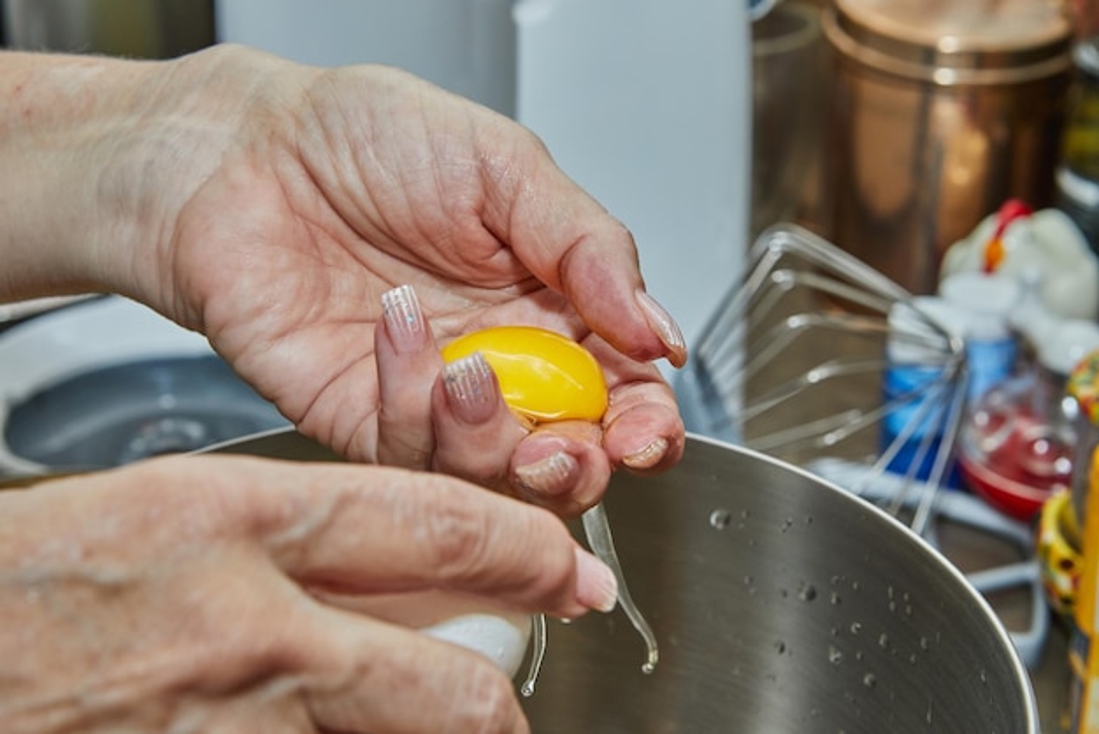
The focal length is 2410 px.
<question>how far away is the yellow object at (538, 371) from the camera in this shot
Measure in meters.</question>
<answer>About 0.506m</answer>
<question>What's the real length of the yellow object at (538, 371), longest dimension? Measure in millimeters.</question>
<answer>About 34mm</answer>
